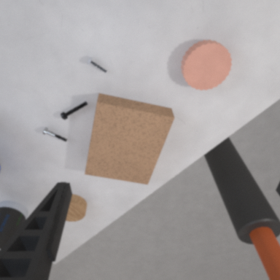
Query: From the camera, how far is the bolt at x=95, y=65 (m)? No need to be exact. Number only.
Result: 0.29
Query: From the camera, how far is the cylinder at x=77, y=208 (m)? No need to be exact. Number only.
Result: 0.43
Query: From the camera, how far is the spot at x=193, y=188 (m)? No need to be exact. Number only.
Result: 1.68
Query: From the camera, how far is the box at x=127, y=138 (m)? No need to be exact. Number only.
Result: 0.34
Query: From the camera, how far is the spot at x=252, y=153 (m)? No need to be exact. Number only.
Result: 1.51
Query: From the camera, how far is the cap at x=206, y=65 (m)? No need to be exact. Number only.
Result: 0.29
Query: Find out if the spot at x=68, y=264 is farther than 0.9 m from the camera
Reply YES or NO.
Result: YES
